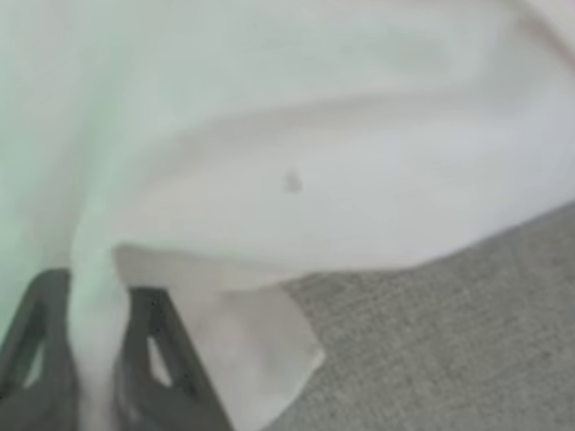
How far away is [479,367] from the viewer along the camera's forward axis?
5.31 inches

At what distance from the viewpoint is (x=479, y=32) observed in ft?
0.346

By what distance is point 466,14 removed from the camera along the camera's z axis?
10.4 cm

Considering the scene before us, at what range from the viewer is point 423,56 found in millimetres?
106

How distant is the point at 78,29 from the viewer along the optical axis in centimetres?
9.4

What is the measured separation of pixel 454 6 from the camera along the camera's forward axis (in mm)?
103

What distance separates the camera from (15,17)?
0.092m

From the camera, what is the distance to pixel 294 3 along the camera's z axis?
9.8 centimetres

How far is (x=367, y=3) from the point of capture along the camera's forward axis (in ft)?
0.328
